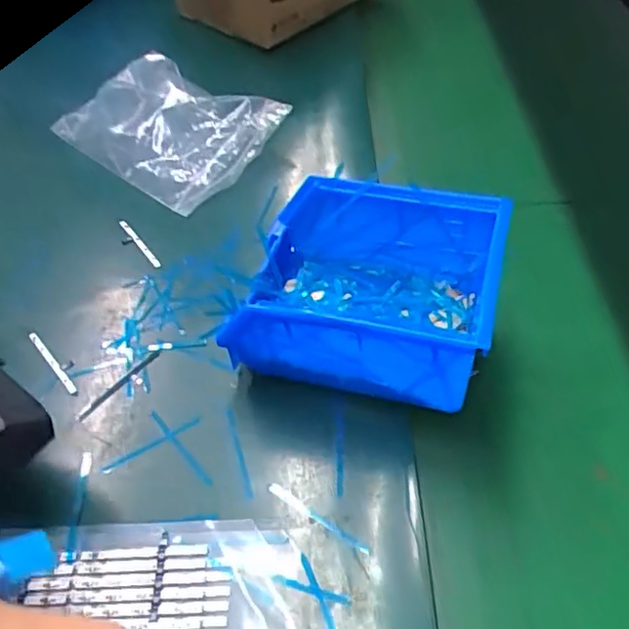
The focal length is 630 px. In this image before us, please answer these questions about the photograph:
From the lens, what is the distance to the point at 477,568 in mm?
455

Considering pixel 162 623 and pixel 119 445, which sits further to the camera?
pixel 119 445

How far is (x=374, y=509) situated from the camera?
30.8 cm

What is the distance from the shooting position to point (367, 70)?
34.85 inches

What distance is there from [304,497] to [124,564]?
0.091 m

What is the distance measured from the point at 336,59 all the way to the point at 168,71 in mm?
303

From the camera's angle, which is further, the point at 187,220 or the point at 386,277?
the point at 187,220

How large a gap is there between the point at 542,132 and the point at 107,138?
858mm

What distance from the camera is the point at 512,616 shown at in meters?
0.454

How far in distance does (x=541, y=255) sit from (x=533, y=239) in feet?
0.044

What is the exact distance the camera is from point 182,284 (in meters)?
0.424

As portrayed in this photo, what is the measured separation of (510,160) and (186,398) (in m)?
1.007

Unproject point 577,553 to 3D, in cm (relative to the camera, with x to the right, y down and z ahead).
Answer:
(18.5, 16.7, 44.0)

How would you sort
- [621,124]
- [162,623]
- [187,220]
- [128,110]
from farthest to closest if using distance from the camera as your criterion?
1. [621,124]
2. [128,110]
3. [187,220]
4. [162,623]

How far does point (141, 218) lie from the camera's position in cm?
47.6

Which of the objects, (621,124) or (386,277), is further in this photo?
(621,124)

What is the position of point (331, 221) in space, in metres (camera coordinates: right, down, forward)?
(0.010, -0.057, 0.383)

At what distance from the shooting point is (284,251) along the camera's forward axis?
409mm

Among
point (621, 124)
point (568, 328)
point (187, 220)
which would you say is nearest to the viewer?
point (568, 328)

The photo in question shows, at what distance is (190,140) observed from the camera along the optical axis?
510 millimetres

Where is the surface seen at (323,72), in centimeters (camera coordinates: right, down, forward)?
(1.2, -30.5, 79.1)

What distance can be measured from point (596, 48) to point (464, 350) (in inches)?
36.36

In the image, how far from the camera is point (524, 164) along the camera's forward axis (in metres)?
1.227
